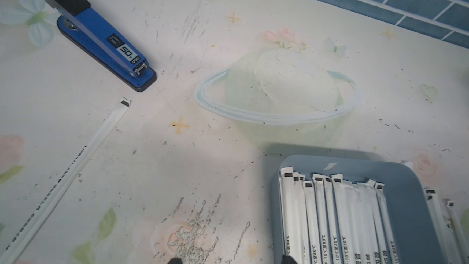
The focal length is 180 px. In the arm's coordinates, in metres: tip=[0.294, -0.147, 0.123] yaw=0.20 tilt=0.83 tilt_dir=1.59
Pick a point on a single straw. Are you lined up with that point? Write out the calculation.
Single straw: pixel (65, 176)
Going straight down, the gripper lands at: (211, 241)
Gap right in the image ≈ -0.163 m
Gap up in the image ≈ 0.065 m
Image right, in the arm's axes = (cos(yaw), sin(yaw)) = (cos(0.20), sin(0.20)) = (0.980, 0.199)
Image up, in the arm's axes = (-sin(yaw), cos(yaw)) = (-0.199, 0.980)
Move = gap right * image right + gap up * image up = -0.163 * (0.980, 0.199) + 0.065 * (-0.199, 0.980) = (-0.173, 0.031) m
New position = tip + move = (0.294, -0.147) + (-0.173, 0.031) = (0.121, -0.116) m
Length of the move = sqrt((-0.173)^2 + 0.031^2) = 0.176 m
Lined up (within 0.02 m)? 0.176 >= 0.02, so no
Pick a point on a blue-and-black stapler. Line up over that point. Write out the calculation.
Blue-and-black stapler: pixel (104, 43)
Going straight down, the gripper lands at: (211, 241)
Gap right in the image ≈ -0.135 m
Gap up in the image ≈ 0.205 m
Image right, in the arm's axes = (cos(yaw), sin(yaw)) = (cos(0.20), sin(0.20)) = (0.980, 0.199)
Image up, in the arm's axes = (-sin(yaw), cos(yaw)) = (-0.199, 0.980)
Move = gap right * image right + gap up * image up = -0.135 * (0.980, 0.199) + 0.205 * (-0.199, 0.980) = (-0.173, 0.174) m
New position = tip + move = (0.294, -0.147) + (-0.173, 0.174) = (0.121, 0.027) m
Length of the move = sqrt((-0.173)^2 + 0.174^2) = 0.245 m
Lined up to begin with (within 0.02 m)? 0.245 >= 0.02, so no
